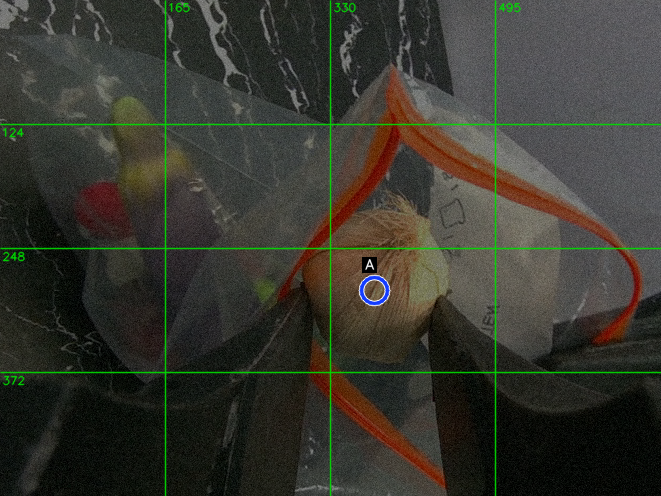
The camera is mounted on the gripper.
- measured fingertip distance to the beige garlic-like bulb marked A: 3 centimeters
